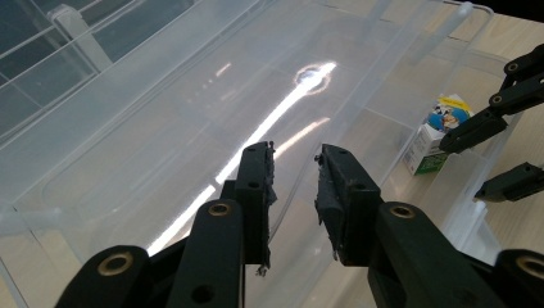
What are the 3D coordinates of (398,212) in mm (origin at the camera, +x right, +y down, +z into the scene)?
(31, 14, 68)

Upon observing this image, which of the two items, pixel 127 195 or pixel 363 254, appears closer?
pixel 363 254

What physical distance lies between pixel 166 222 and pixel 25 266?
178 millimetres

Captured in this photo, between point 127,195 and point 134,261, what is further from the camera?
point 127,195

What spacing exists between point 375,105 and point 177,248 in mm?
333

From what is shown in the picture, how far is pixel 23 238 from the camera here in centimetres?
33.4

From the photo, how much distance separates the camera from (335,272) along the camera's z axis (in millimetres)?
253

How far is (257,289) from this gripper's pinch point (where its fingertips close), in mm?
187

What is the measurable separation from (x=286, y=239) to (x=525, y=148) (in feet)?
0.873

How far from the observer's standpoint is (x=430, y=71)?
368 millimetres

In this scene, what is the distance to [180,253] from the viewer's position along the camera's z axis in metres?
0.071

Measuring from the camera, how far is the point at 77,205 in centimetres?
31.1

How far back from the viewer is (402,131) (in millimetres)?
325

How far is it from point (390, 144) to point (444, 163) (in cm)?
5.9

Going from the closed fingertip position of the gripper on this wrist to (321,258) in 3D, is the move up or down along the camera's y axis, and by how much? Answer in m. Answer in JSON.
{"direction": "down", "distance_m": 0.091}

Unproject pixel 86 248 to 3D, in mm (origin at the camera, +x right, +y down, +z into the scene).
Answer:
(-192, 97, 286)

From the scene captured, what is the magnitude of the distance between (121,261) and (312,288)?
223mm

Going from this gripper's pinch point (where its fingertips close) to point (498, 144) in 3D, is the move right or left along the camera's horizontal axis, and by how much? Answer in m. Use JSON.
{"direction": "right", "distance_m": 0.148}

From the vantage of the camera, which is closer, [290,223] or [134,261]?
[134,261]

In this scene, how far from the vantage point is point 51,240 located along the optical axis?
1.065ft

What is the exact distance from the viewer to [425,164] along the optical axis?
0.272m

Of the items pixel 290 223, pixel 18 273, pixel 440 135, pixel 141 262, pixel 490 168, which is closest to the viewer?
pixel 141 262

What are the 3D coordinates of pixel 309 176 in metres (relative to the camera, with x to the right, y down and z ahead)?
(0.042, 0.025, 0.312)

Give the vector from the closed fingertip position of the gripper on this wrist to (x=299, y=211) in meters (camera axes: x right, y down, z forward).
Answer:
(0.019, 0.052, 0.178)

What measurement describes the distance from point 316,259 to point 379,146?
14.6 centimetres

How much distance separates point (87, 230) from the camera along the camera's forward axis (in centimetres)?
29.6

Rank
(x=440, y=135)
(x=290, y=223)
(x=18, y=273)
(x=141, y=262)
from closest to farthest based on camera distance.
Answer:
(x=141, y=262) < (x=440, y=135) < (x=290, y=223) < (x=18, y=273)
